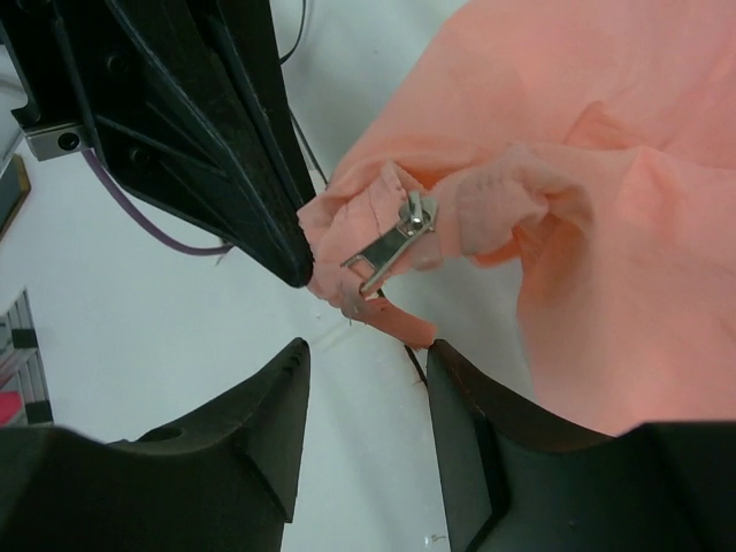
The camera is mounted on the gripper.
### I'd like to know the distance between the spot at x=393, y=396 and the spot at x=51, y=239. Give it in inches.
Somewhere around 22.3 inches.

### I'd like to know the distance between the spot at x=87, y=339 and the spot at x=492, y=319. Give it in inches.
Somewhere around 19.9 inches.

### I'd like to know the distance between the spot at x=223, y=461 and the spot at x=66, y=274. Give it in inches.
Somewhere around 25.8 inches.

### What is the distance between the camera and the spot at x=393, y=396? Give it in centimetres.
Somewhere near 32.1 centimetres.

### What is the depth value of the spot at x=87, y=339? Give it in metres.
It's roughly 0.552 metres from the lens.

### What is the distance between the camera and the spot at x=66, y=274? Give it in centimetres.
Estimated at 59.0 centimetres.

